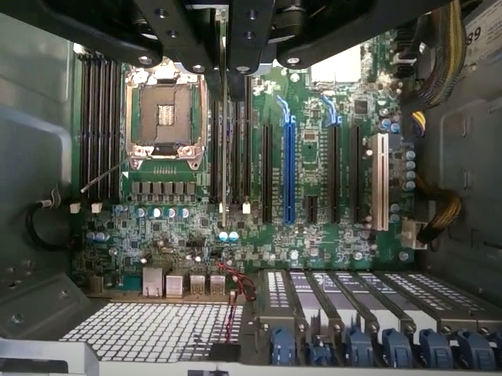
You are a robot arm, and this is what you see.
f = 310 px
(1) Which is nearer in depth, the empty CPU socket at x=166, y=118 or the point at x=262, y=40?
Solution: The point at x=262, y=40
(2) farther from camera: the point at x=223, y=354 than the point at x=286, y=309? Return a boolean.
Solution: False
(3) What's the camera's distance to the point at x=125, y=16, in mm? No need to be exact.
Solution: 95 millimetres
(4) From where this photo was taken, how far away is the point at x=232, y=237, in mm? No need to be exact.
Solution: 279 millimetres
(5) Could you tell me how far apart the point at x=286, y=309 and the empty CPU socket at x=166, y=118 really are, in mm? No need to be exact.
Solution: 200 millimetres
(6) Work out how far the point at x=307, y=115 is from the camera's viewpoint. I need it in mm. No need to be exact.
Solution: 287 millimetres
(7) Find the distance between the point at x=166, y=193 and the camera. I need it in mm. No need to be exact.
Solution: 284 millimetres
